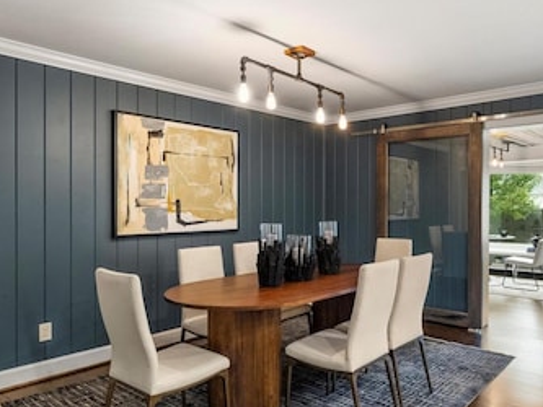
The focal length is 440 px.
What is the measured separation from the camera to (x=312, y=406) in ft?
9.27

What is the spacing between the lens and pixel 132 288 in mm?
2146

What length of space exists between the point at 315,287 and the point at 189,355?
87 cm

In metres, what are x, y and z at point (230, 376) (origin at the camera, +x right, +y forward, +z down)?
(-0.22, 2.65, 1.04)

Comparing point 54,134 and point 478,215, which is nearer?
point 54,134

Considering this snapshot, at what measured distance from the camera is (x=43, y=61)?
3.52 m

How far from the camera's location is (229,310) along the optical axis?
239 cm

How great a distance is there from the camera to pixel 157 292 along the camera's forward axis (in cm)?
412

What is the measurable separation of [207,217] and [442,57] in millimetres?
2605

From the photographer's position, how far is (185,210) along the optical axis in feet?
14.0

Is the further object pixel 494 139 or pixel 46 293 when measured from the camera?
pixel 494 139

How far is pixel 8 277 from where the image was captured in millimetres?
3368

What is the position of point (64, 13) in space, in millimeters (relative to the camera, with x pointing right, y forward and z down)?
(-1214, 2809, -1136)

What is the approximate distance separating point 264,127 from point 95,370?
293 centimetres

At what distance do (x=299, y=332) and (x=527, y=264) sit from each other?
14.1 feet

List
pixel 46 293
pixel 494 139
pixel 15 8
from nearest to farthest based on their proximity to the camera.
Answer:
pixel 15 8 → pixel 46 293 → pixel 494 139

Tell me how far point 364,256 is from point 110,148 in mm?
3134

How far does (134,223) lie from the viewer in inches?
155

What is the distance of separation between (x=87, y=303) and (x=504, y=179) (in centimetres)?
797

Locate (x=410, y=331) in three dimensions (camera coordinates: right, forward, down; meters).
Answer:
(0.95, 2.86, 0.87)

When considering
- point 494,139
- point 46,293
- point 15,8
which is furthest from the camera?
point 494,139

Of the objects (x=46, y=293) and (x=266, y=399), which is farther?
(x=46, y=293)

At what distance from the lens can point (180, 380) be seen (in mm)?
2273
